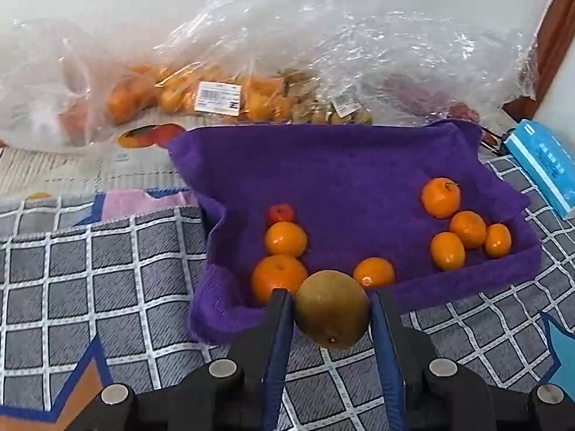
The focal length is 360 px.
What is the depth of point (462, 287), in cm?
30.0
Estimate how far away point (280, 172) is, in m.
0.366
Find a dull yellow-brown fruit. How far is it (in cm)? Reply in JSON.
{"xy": [331, 307], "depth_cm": 11.4}
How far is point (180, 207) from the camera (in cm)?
30.4
